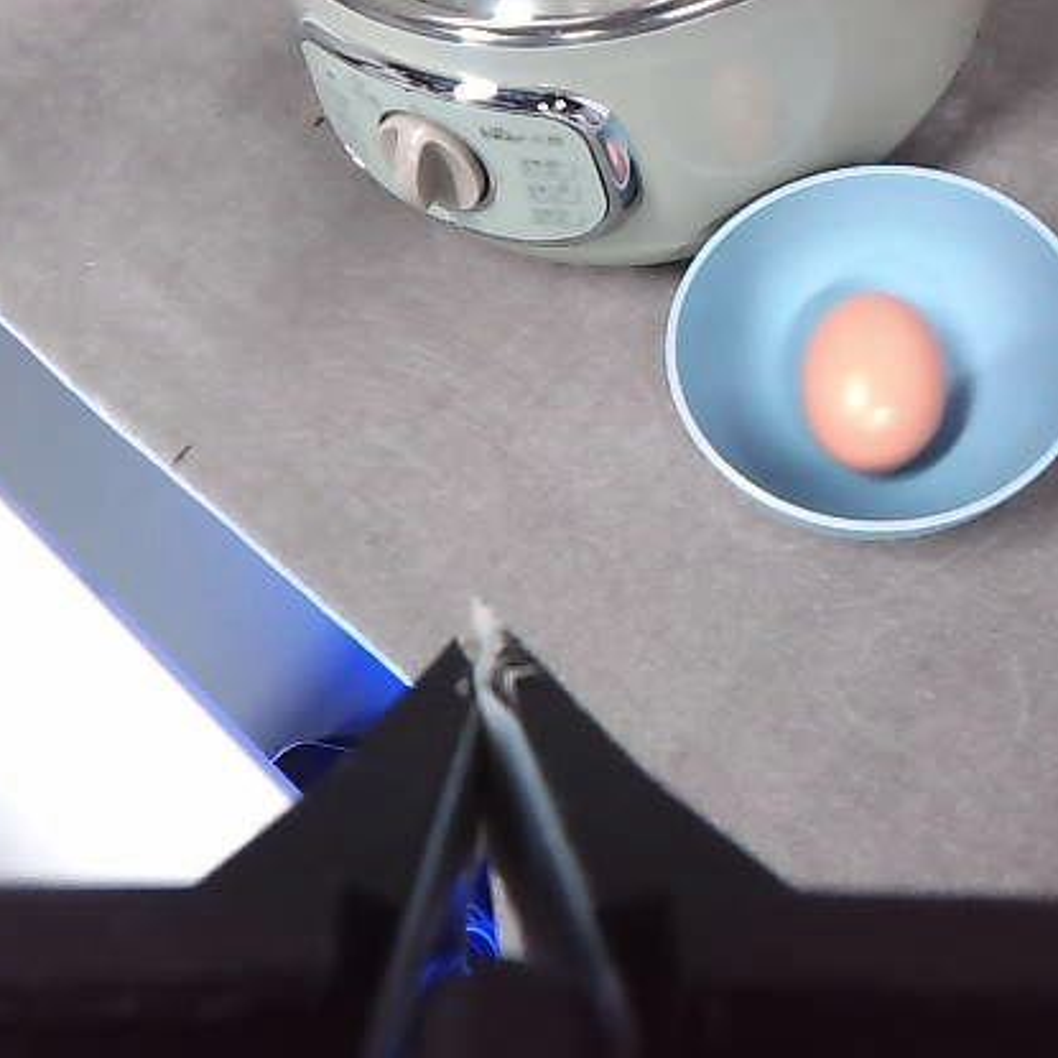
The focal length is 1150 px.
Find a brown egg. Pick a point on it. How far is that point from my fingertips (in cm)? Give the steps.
Where the fingertips would meet: pixel (485, 664), depth ≈ 13.4 cm
Brown egg: pixel (870, 368), depth ≈ 34.9 cm
Ahead = object depth − fingertip depth = 34.9 − 13.4 = 21.5 cm
Right of the fingertips ≈ 11.6 cm
Down from the fingertips ≈ -4.8 cm
Total distance = √(ahead² + right² + down²) = √(21.5² + 11.6² + (-4.8)²) = 24.9 cm
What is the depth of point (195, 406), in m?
0.452
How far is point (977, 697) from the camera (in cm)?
34.6
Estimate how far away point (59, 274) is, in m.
0.494
